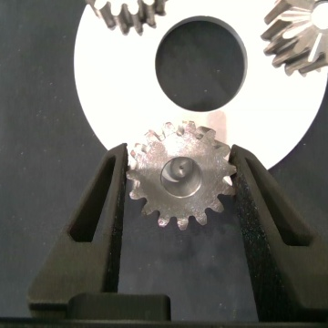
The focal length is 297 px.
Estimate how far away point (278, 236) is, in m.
0.080
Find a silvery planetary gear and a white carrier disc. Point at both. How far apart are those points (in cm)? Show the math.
Silvery planetary gear: at (179, 178), depth: about 11.5 cm
White carrier disc: at (283, 108), depth: about 16.5 cm
Gap in the image plane: about 7.2 cm
Depth gap = 16.5 - 11.5 = 5.0 cm
Straight-line distance = sqrt(gap in the image plane^2 + depth gap^2) = sqrt(7.2^2 + 5.0^2) = 8.8 cm
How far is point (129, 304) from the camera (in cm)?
6.1
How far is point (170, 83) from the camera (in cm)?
16.9
